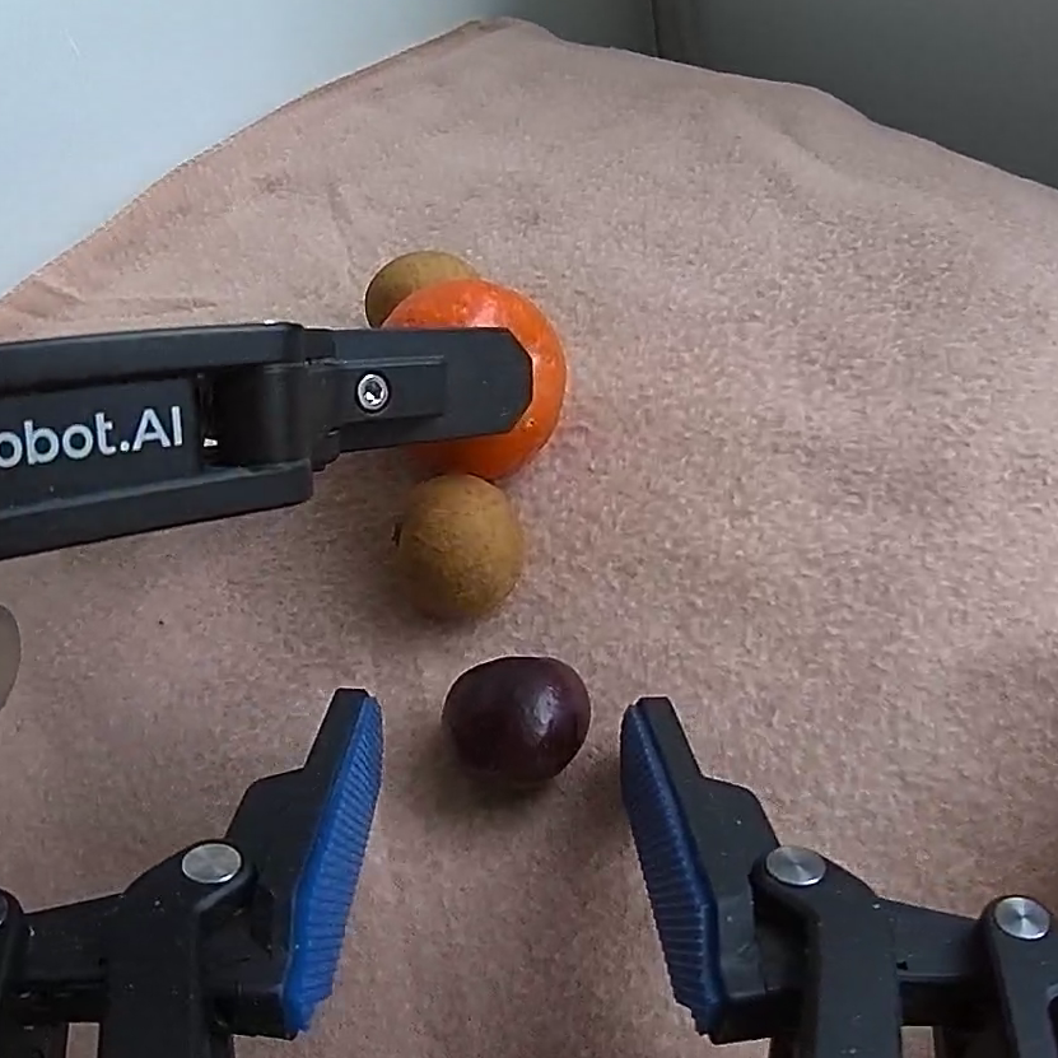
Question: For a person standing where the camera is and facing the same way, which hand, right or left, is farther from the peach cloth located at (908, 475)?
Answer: left

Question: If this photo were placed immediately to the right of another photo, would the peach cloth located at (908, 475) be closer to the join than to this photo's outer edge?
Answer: no

